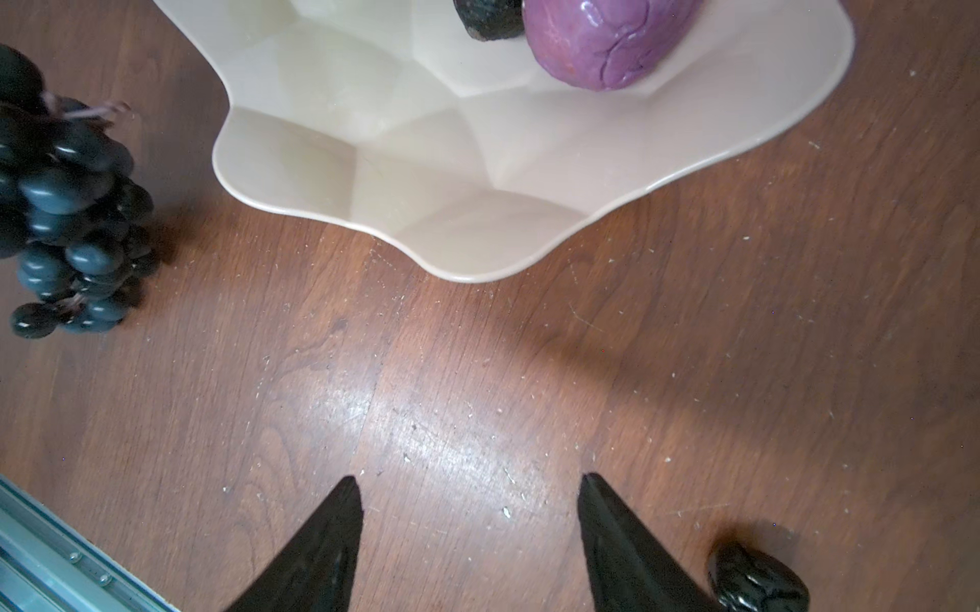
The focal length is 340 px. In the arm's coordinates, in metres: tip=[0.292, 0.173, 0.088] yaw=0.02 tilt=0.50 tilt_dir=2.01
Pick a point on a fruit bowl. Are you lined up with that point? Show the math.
Fruit bowl: at (424, 158)
Spot straight below the gripper: (504, 402)
Offset right in the picture ~ -0.034 m
Offset up in the picture ~ 0.111 m
Picture right, in the arm's axes = (cos(yaw), sin(yaw)) = (cos(0.02), sin(0.02)) = (1.000, 0.020)
Picture up, in the arm's axes = (-sin(yaw), cos(yaw)) = (-0.020, 1.000)
Move = offset right * picture right + offset up * picture up = -0.034 * (1.000, 0.020) + 0.111 * (-0.020, 1.000) = (-0.036, 0.110) m
Target = tip + move = (0.292, 0.173) + (-0.036, 0.110) = (0.256, 0.283) m
Distance to move = sqrt((-0.036)**2 + 0.110**2) = 0.116 m
Lined up (within 0.02 m)? 0.116 >= 0.02, so no
